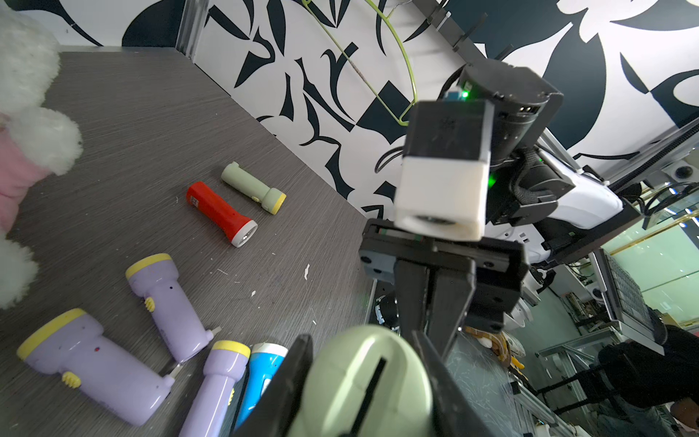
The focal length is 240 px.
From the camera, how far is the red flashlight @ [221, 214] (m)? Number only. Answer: 0.400
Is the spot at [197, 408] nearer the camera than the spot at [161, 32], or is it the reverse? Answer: spot at [197, 408]
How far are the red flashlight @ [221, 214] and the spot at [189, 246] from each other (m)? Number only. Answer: 0.063
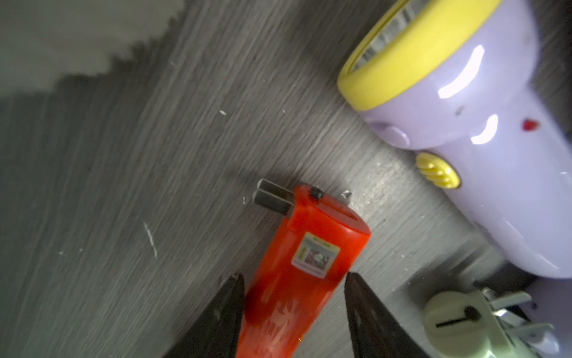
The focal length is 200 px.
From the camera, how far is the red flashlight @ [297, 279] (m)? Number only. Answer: 0.075
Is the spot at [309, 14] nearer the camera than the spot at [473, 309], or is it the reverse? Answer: spot at [309, 14]
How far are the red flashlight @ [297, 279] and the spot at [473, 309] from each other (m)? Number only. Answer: 0.103
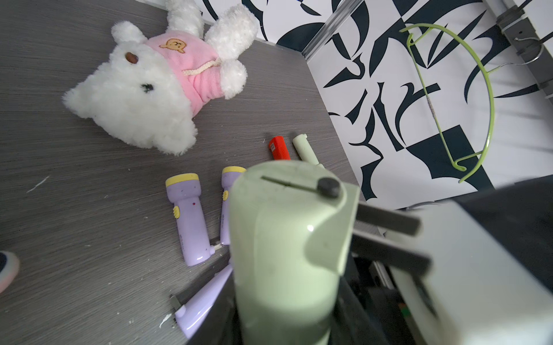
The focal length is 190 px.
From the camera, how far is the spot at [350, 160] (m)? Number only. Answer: 0.752
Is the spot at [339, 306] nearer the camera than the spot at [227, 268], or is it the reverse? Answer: spot at [339, 306]
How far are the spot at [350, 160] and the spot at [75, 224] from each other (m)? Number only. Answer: 0.738
